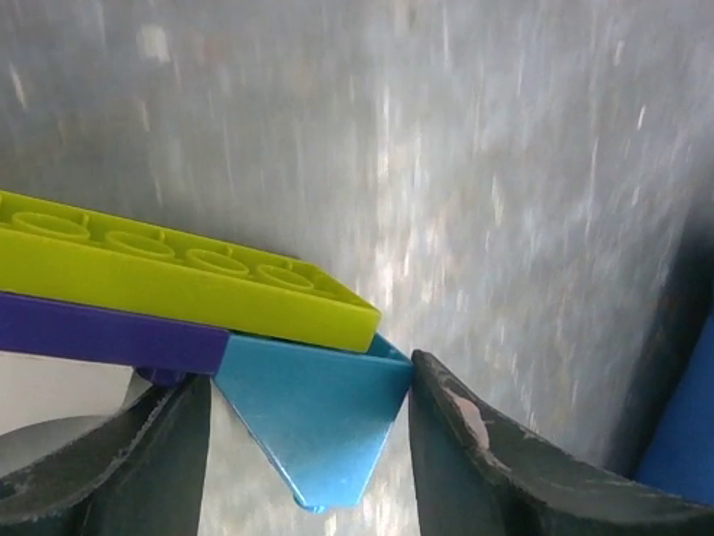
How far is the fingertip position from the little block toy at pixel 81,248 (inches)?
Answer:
2.6 in
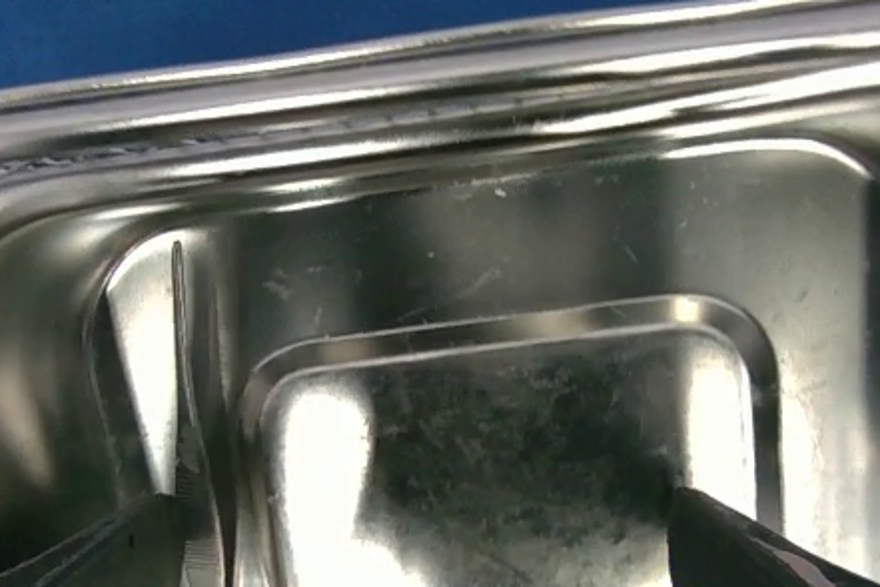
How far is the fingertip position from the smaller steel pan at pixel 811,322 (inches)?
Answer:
2.8 in
